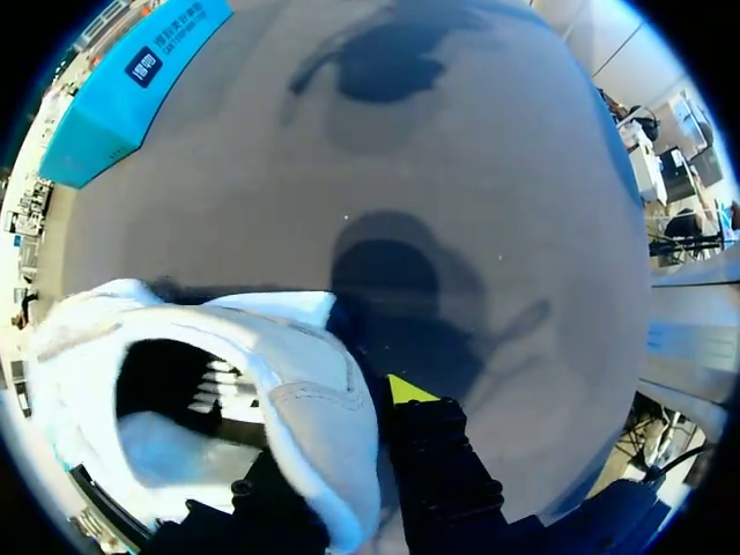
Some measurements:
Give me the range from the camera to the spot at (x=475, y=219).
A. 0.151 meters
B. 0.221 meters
A
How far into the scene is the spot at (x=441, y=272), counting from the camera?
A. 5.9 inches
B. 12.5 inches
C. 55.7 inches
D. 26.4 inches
A
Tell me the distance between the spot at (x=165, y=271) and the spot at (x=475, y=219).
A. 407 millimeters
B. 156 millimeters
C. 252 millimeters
C
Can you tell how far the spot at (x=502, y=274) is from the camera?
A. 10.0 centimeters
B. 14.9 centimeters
B
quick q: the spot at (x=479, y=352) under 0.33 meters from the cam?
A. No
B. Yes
B
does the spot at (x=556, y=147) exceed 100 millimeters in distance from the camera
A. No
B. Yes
B
